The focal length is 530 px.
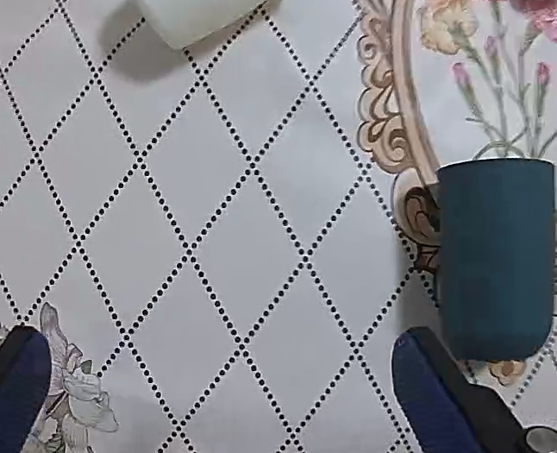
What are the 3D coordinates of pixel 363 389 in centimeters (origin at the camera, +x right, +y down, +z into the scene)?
(5.4, 10.0, 31.4)

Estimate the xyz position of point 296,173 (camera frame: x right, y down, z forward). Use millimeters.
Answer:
(11, -32, 323)

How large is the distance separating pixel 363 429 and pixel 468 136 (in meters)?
0.198

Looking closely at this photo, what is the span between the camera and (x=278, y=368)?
0.312 meters

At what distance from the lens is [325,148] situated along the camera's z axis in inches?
12.83

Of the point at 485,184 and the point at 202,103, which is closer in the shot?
the point at 485,184

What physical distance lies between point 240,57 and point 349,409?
0.231 metres

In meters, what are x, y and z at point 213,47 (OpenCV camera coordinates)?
(-0.041, -0.115, 0.326)

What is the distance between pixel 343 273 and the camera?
320 mm

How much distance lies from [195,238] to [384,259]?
4.56 inches

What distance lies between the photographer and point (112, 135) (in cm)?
31.8

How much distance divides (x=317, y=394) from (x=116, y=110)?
217 millimetres

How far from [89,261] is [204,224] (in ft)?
0.246

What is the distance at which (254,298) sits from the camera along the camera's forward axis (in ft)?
1.033

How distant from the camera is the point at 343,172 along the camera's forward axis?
325 millimetres

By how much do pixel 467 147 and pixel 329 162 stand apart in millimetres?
95

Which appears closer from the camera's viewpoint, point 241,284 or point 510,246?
point 510,246

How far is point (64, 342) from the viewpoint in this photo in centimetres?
30.4

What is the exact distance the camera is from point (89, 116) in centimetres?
31.8

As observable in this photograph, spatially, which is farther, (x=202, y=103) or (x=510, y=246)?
(x=202, y=103)

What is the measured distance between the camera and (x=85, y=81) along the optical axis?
1.048 ft
